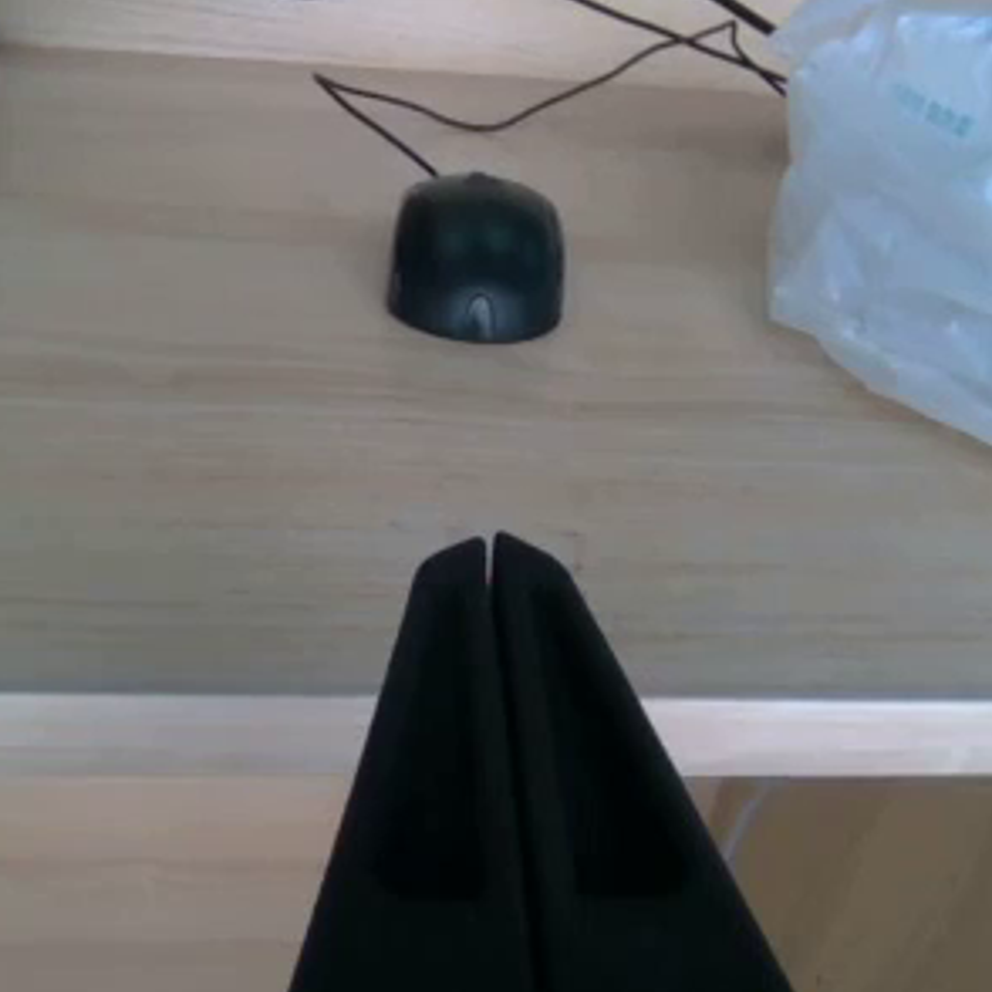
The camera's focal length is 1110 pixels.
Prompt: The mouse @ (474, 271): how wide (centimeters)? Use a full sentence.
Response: The span of the mouse @ (474, 271) from edge to edge is 4.9 cm.

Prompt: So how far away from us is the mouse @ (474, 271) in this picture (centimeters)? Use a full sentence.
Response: The z-distance from the camera to the mouse @ (474, 271) is 31.8 cm.

